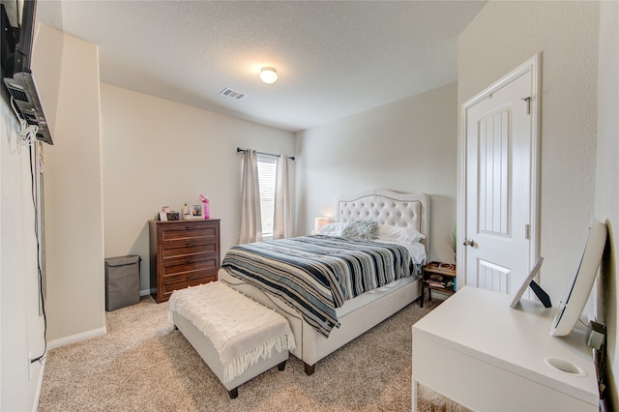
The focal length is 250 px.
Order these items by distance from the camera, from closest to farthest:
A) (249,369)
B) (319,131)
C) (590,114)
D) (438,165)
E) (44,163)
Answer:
(590,114) < (249,369) < (44,163) < (438,165) < (319,131)

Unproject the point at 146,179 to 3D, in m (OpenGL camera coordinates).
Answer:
(-2.31, 0.38, -3.51)

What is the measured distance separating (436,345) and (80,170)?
3.09 m

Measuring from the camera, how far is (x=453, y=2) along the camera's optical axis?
6.14 feet

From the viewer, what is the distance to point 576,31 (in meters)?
1.25

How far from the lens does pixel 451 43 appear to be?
236 centimetres

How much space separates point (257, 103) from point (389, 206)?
2.55 metres

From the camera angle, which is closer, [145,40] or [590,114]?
[590,114]

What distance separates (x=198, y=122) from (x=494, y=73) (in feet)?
12.6

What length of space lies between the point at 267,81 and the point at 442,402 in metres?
3.08

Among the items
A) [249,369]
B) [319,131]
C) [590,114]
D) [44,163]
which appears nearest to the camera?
[590,114]

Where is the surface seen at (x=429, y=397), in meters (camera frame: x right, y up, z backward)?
(0.55, -0.87, -1.12)

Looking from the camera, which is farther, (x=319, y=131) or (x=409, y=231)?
(x=319, y=131)

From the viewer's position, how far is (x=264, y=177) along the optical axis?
16.1 feet

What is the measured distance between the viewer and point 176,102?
12.3 ft

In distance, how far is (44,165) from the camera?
6.99ft

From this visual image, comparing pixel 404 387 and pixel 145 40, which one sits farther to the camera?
pixel 145 40

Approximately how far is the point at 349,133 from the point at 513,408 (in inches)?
162

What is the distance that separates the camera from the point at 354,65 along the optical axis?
2.74 metres

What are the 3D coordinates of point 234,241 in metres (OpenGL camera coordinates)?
(-1.36, -0.64, -4.49)

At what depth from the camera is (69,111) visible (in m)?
2.26

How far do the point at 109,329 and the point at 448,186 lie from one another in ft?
13.7

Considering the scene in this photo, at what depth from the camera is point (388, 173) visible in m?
3.88
